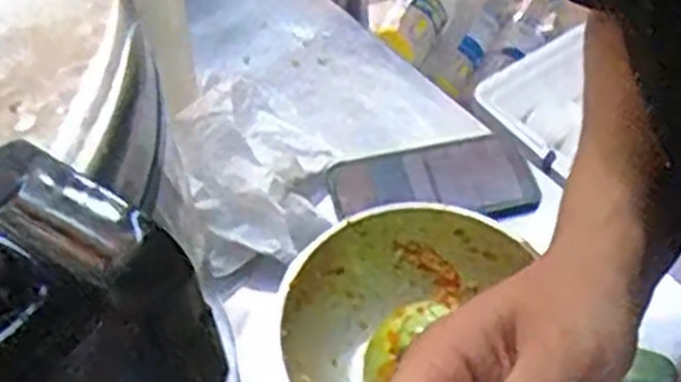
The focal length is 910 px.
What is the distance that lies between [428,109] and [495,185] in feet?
0.358

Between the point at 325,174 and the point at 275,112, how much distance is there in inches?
2.58

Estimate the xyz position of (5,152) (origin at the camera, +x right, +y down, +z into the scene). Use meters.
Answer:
(-0.117, -0.013, 0.314)

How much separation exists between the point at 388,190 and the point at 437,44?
3.075 feet

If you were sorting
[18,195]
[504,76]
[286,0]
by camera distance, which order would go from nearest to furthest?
[18,195], [286,0], [504,76]

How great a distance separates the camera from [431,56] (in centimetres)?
160.4

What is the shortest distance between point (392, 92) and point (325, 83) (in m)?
0.061

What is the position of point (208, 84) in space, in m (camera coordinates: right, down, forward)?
(-0.121, -0.097, 0.825)

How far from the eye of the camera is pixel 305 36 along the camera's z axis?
0.851 metres

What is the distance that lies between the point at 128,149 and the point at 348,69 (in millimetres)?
502

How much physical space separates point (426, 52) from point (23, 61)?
1290mm

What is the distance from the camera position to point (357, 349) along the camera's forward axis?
25.74 inches

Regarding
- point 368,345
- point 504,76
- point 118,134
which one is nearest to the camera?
point 118,134

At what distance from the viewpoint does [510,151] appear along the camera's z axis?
751 mm

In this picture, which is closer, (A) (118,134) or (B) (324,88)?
(A) (118,134)

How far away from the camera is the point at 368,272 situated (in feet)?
2.159

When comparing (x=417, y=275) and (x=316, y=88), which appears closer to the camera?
(x=417, y=275)

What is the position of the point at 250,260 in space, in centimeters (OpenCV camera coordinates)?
(-6.9, 5.3, 69.4)

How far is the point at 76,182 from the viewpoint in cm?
31.6

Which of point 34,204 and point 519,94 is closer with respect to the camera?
point 34,204

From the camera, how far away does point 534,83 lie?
150.3 cm

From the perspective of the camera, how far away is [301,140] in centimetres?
73.7

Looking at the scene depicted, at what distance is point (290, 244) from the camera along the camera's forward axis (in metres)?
0.687
